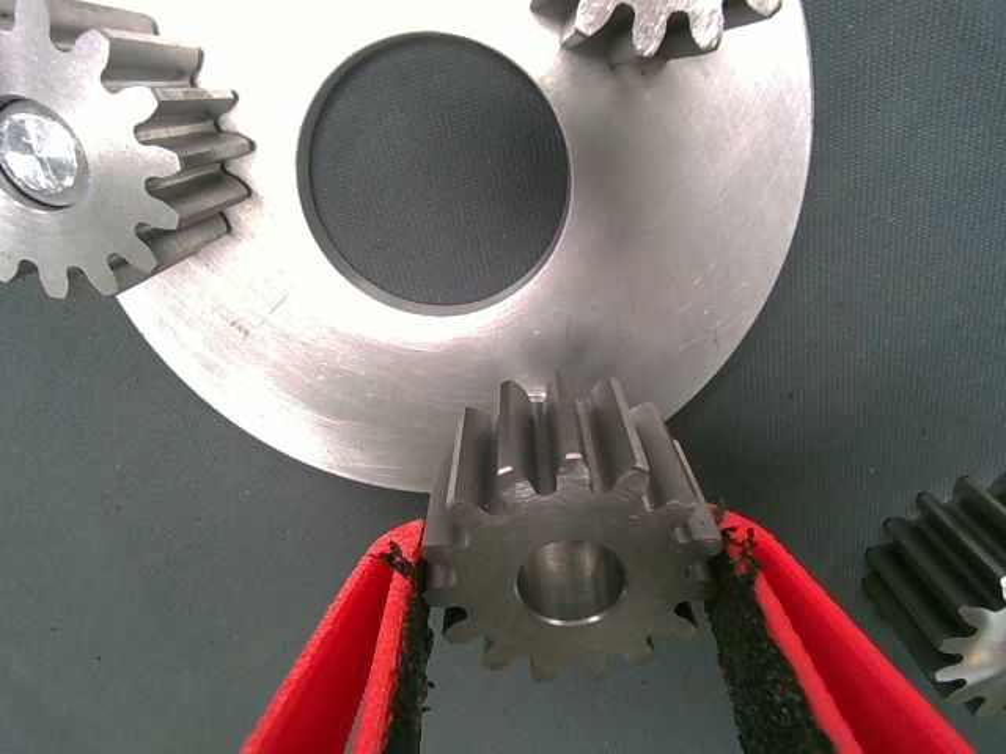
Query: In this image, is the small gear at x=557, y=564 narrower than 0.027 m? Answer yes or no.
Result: No
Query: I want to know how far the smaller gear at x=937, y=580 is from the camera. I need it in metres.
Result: 0.138 m
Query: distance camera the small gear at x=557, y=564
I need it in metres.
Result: 0.090 m
